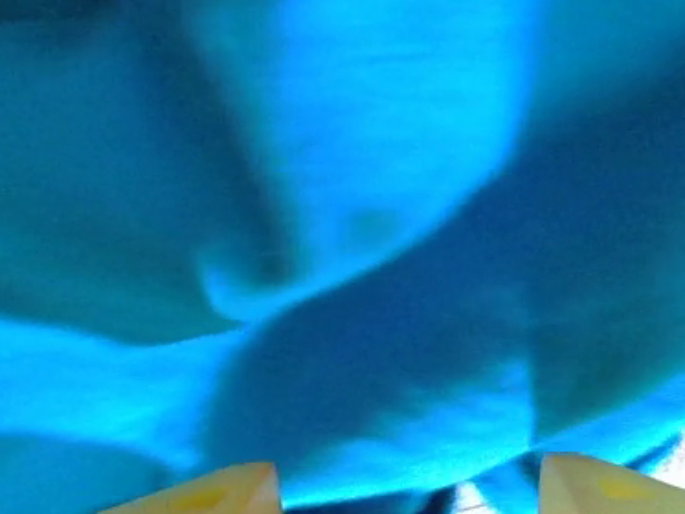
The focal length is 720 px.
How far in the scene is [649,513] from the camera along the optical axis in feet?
0.236

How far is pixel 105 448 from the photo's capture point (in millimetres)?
144

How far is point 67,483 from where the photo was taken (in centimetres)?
14.3

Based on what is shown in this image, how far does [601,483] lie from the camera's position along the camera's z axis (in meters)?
0.080

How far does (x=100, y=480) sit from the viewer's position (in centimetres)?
14.4
